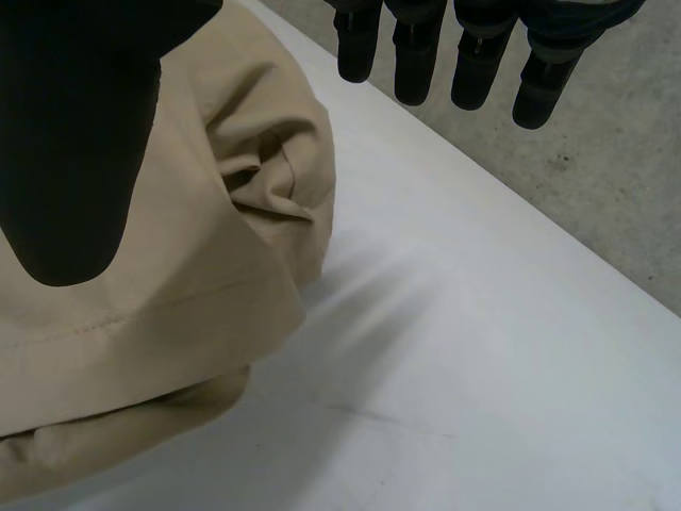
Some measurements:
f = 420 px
**Question:** Tell which is farther away: the spot at pixel <624, 46> or the spot at pixel <544, 204>.
**Answer:** The spot at pixel <544, 204> is the farther one.

